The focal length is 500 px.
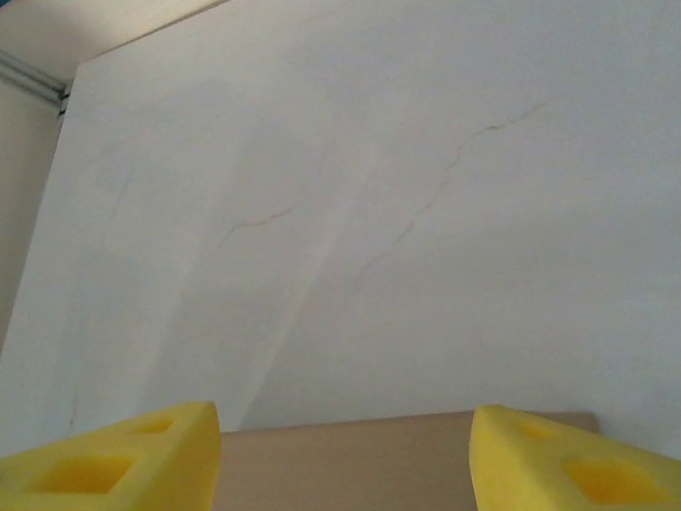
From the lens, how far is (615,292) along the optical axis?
0.987 feet

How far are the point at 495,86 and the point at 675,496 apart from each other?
362 mm

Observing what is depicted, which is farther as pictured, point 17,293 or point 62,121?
point 62,121

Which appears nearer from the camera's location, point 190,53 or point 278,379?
point 278,379

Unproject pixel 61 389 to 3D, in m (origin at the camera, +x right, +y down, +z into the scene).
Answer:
(-0.327, 0.158, 0.581)

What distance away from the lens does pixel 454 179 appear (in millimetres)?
377

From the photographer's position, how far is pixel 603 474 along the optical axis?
7.2 centimetres

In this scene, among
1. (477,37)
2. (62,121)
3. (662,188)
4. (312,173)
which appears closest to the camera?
(662,188)

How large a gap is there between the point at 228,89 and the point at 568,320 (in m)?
0.42

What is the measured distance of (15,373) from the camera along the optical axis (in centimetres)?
64.3

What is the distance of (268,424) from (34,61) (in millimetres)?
708

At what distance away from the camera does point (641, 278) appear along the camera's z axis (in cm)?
29.5

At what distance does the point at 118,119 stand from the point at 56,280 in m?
0.23

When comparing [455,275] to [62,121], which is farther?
[62,121]

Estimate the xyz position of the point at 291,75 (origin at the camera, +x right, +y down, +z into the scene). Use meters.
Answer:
(-0.050, -0.183, 0.503)

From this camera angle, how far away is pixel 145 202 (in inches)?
22.94

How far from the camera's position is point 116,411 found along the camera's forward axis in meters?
0.52

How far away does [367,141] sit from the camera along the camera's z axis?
430 millimetres

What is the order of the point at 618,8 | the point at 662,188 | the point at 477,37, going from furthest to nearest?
the point at 477,37
the point at 618,8
the point at 662,188

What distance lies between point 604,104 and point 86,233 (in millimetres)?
593

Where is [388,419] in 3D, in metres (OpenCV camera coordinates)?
(0.034, 0.114, 0.350)

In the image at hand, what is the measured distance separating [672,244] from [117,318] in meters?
0.53

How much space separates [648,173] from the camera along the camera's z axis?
30.7 cm
